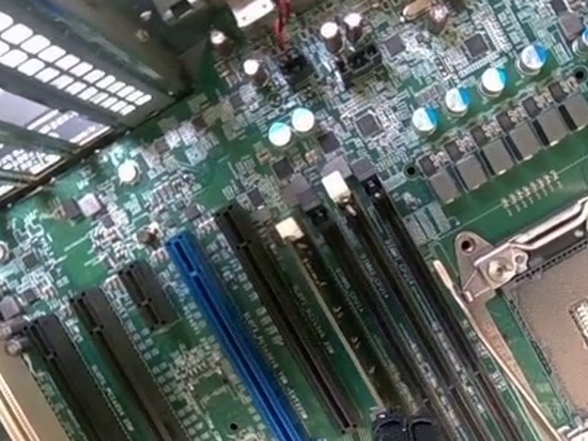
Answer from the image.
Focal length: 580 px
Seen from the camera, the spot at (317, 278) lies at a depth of 20 cm.
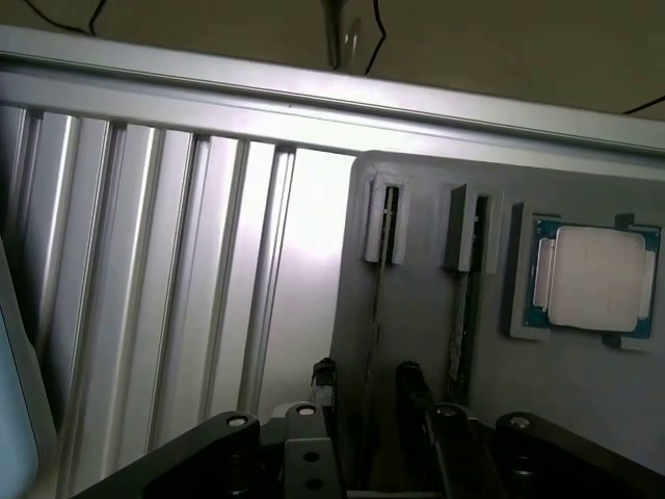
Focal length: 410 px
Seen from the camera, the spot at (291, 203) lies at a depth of 19 cm.
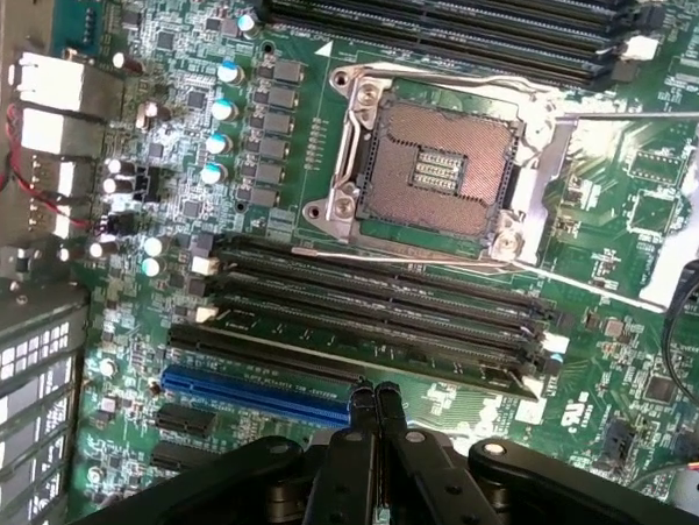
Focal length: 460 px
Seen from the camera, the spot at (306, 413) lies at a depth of 20 cm.
